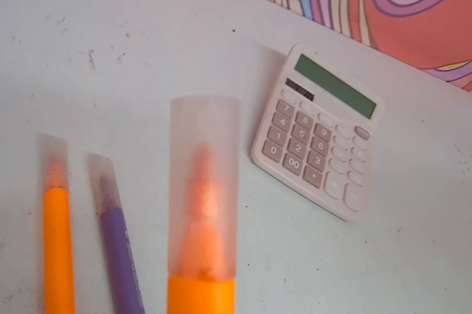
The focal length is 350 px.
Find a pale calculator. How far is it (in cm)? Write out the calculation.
Pixel: (313, 147)
Opposite edges: (266, 104), (371, 159)
Apparent size = √((371 - 266)² + (159 - 104)²) = 119 px
True size ≈ 11.8 cm
Depth = focal length · true size / apparent size = 350 · 11.8 / 119 = 34.7 cm
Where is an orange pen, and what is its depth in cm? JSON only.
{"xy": [60, 297], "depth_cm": 18.7}
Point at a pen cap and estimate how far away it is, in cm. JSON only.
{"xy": [53, 144], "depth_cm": 24.2}
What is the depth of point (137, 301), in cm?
20.3
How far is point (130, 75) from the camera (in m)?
0.31
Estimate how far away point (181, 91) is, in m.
0.32
